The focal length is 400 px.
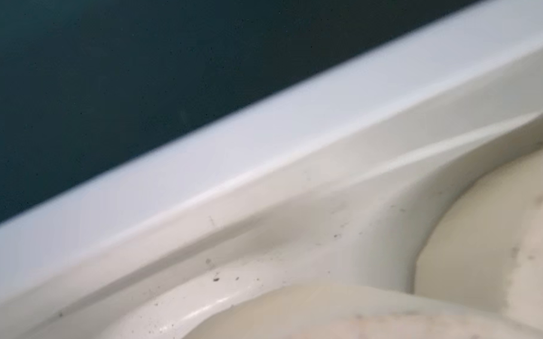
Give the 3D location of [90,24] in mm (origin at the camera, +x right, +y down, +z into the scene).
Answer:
(-69, -52, 154)

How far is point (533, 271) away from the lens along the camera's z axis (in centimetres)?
13.9

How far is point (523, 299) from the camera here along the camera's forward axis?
13.6 cm

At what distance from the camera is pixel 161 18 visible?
0.16 m

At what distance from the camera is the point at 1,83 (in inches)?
5.44

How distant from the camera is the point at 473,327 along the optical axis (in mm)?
70

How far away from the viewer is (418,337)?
2.64 inches

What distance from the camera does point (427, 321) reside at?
0.223 ft

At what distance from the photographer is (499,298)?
0.14 m

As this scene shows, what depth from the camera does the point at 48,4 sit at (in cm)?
15.0
